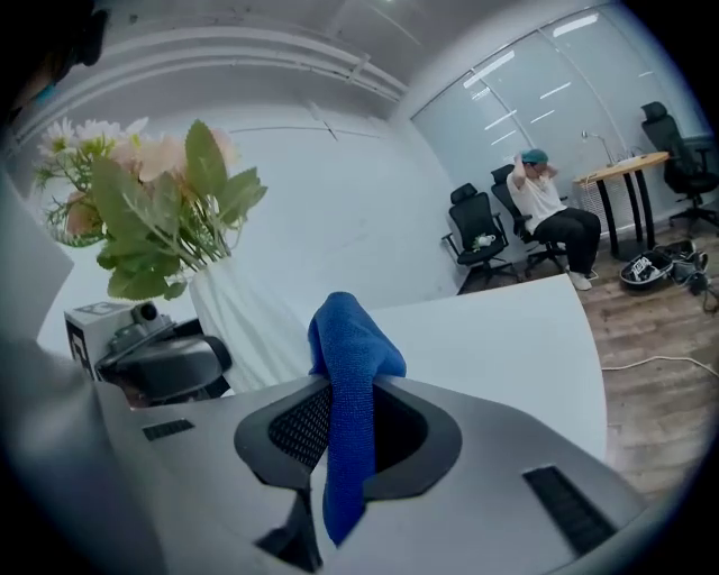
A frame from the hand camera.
The surface at (x=364, y=233) sits 3.7 ft from the camera.
Measured from the camera, the surface at (x=427, y=298) is 4.6 ft away.
Measured from the camera, the surface at (x=302, y=184) is 3.1 ft away.
When the surface at (x=388, y=258) and the surface at (x=464, y=267) are compared by distance to the camera, the closer is the surface at (x=388, y=258).
The distance between the lens and the surface at (x=322, y=164) is 3.5 ft.
Looking through the camera, the surface at (x=403, y=156) is about 5.7 ft away.
